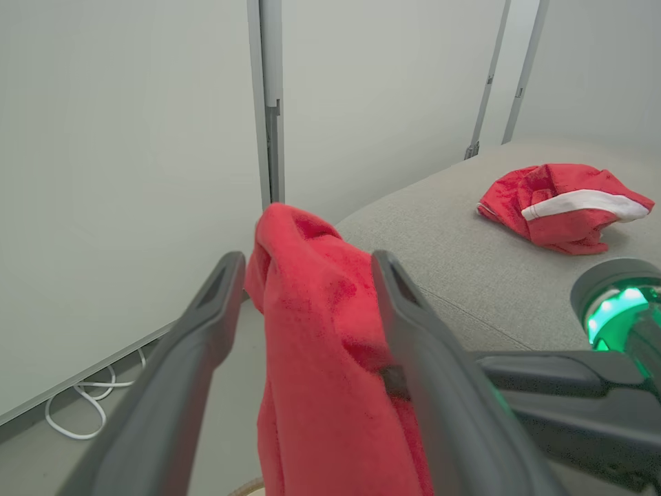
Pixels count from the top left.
<question>So how far away from us is the surface at (x=164, y=312) in this picture? A rough figure will do.</question>
<answer>28 inches</answer>
<question>Measure the surface at (x=164, y=312) to the surface at (x=153, y=397), straight line. A rough figure will do.</question>
<answer>28 inches</answer>
<question>How far back from the lens is the surface at (x=558, y=59)? A rough figure will do.</question>
<answer>46 inches</answer>
<question>Is the surface at (x=626, y=450) nearer to the camera than the surface at (x=58, y=412), or the other way round?</question>
<answer>the surface at (x=626, y=450)</answer>
<question>Looking at this photo, what's the depth of the surface at (x=380, y=397)? A rough figure will do.</question>
<answer>4 inches</answer>
<question>In three-dimensional space, how far apart are the surface at (x=380, y=397) and the surface at (x=58, y=412)? A rough figure will do.</question>
<answer>31 inches</answer>
<question>Does the surface at (x=153, y=397) appear closer to the camera than the surface at (x=608, y=153) in this picture?</question>
<answer>yes</answer>
<question>What's the 3D distance the surface at (x=608, y=153) to the surface at (x=626, y=450)? A rough figure will do.</question>
<answer>41 inches</answer>
